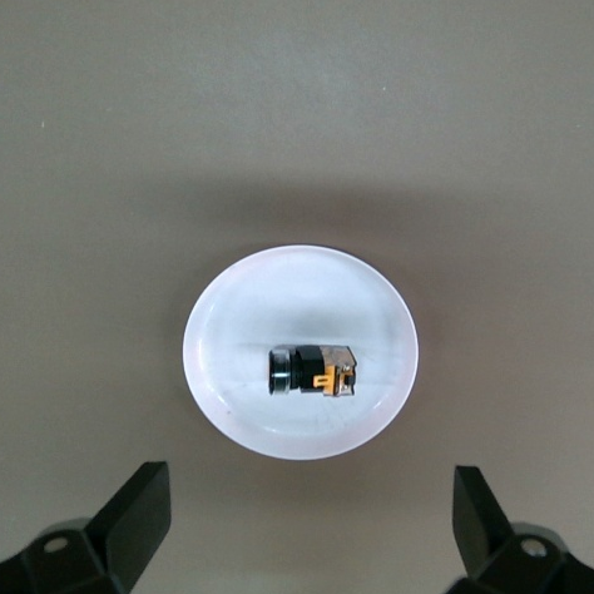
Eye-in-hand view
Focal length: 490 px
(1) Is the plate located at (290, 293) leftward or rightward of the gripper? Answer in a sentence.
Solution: With respect to the fingers, the plate located at (290, 293) is located on the left.
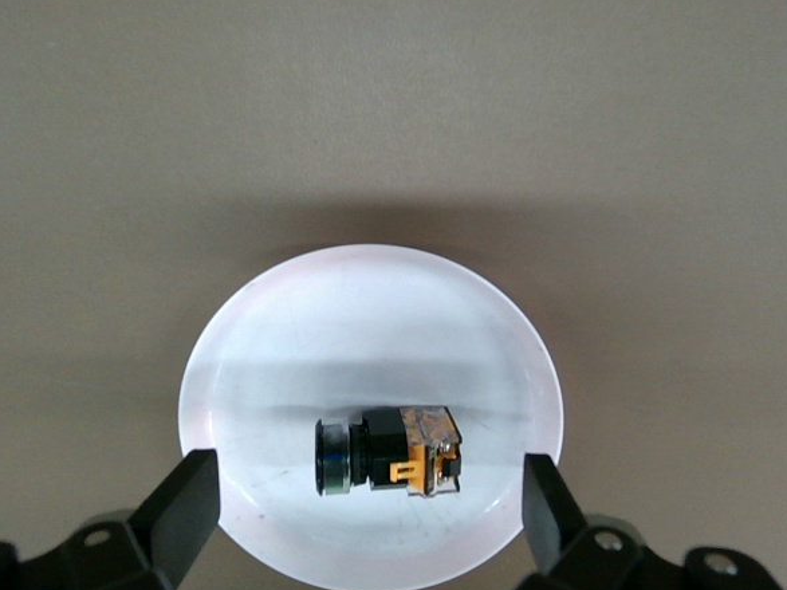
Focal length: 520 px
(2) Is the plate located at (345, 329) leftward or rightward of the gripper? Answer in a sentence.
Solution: With respect to the fingers, the plate located at (345, 329) is located on the left.
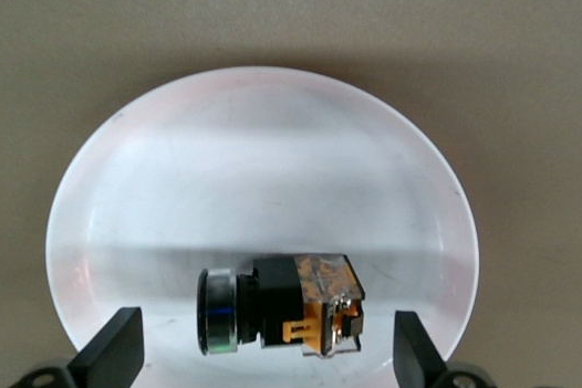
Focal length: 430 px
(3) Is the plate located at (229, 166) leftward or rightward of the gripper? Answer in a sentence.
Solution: With respect to the fingers, the plate located at (229, 166) is located on the left.
